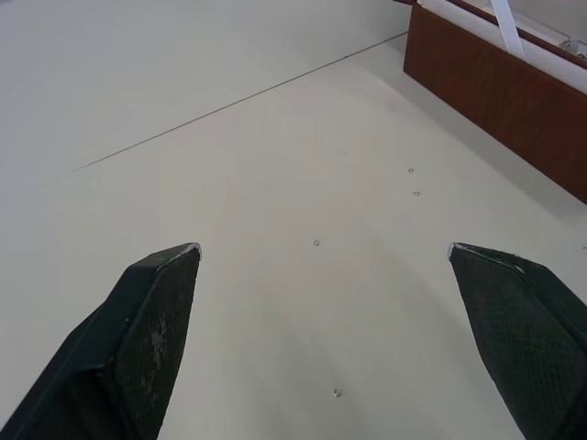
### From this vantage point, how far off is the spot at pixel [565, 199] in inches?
8.2 in

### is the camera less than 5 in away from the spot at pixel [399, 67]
no

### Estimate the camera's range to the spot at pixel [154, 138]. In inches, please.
11.2 in

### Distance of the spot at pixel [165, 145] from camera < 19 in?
yes

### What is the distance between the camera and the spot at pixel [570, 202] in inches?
8.1 in

